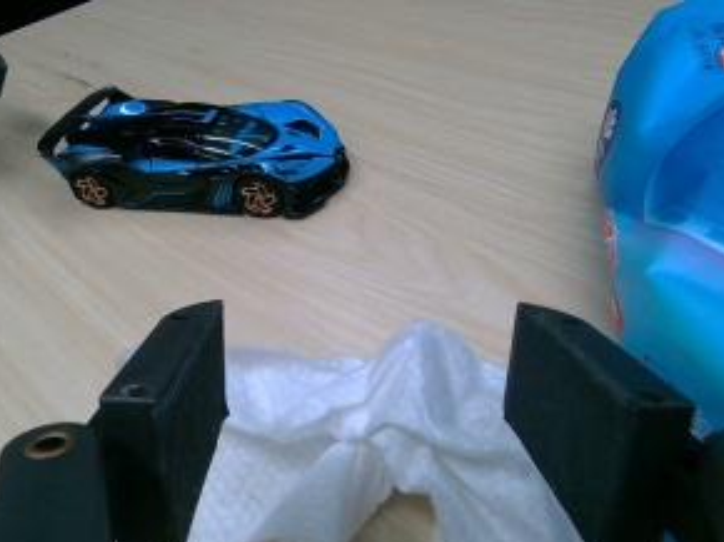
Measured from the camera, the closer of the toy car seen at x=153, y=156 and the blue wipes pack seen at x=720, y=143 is the blue wipes pack.
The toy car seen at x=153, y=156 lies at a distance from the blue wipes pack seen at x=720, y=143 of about 22.3 centimetres.
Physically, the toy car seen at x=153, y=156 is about 15.5 centimetres in length.
